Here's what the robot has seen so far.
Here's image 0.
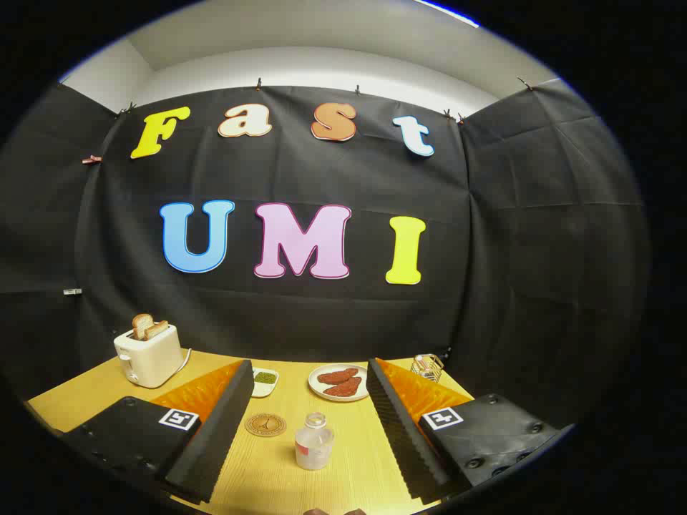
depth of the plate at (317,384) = 0.57 meters
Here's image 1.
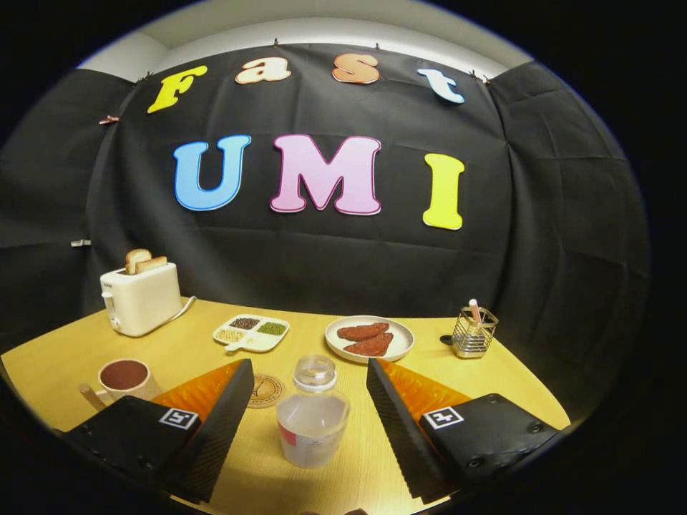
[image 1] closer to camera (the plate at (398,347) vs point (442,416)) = point (442,416)
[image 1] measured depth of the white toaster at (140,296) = 0.37 meters
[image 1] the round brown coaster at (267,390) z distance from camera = 0.28 meters
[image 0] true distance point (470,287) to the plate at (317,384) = 0.81 meters
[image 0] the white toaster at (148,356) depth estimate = 0.38 meters
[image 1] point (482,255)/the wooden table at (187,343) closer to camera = the wooden table at (187,343)
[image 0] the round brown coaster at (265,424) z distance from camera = 0.35 meters
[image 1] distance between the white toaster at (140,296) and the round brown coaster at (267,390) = 0.38 meters
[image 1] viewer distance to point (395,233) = 0.74 meters
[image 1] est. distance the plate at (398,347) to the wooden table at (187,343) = 0.45 meters
